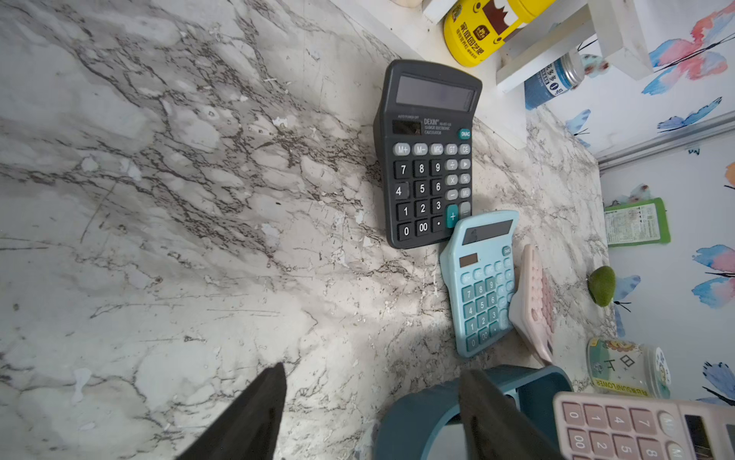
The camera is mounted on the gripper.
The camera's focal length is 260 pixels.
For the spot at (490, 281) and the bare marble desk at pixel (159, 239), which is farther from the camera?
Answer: The more distant is the spot at (490, 281).
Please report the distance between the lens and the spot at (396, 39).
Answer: That's 29.3 cm.
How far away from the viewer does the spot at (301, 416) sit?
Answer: 19.0 cm.
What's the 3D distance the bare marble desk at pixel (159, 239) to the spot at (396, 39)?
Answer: Somewhere around 29.6 cm.
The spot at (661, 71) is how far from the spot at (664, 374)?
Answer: About 49.9 cm.
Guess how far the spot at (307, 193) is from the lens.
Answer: The spot at (307, 193) sits about 21.9 cm away.
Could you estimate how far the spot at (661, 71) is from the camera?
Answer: Roughly 47.2 cm from the viewpoint.
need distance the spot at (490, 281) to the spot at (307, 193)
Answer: Approximately 22.6 cm.
